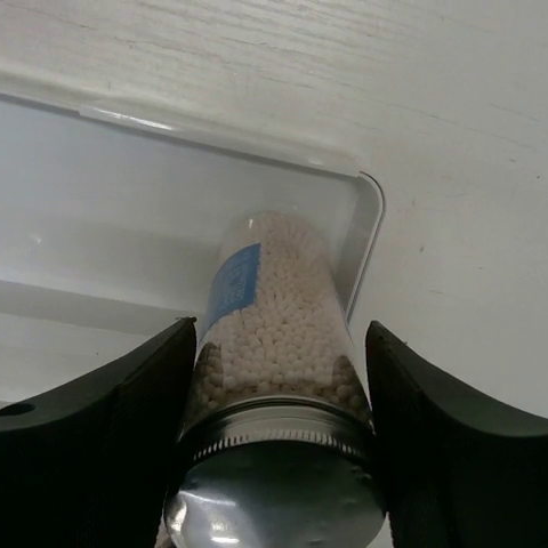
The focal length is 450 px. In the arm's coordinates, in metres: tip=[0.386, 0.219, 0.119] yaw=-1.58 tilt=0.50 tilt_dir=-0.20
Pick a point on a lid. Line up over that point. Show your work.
Lid: pixel (280, 478)
Spot straight below the gripper: (280, 330)
Error right in the picture ≈ -0.004 m
Error up in the picture ≈ -0.009 m
Picture right, in the arm's axes = (cos(yaw), sin(yaw)) = (cos(-1.58), sin(-1.58)) = (-0.009, -1.000)
Picture up, in the arm's axes = (-sin(yaw), cos(yaw)) = (1.000, -0.009)
Move = error right × picture right + error up × picture up = -0.004 × (-0.009, -1.000) + (-0.009) × (1.000, -0.009) = (-0.009, 0.004) m
New position = tip + move = (0.386, 0.219) + (-0.009, 0.004) = (0.377, 0.223) m
Distance to move = √((-0.009)² + 0.004²) = 0.010 m
Lined up before moving (within 0.02 m)? 0.010 < 0.02, so yes
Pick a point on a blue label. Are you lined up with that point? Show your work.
Blue label: pixel (234, 282)
Spot straight below the gripper: (280, 330)
Error right in the picture ≈ -0.016 m
Error up in the picture ≈ 0.006 m
Picture right, in the arm's axes = (cos(yaw), sin(yaw)) = (cos(-1.58), sin(-1.58)) = (-0.009, -1.000)
Picture up, in the arm's axes = (-sin(yaw), cos(yaw)) = (1.000, -0.009)
Move = error right × picture right + error up × picture up = -0.016 × (-0.009, -1.000) + 0.006 × (1.000, -0.009) = (0.006, 0.016) m
New position = tip + move = (0.386, 0.219) + (0.006, 0.016) = (0.392, 0.235) m
Distance to move = √(0.006² + 0.016²) = 0.017 m
Lined up (within 0.02 m)? 0.017 < 0.02, so yes
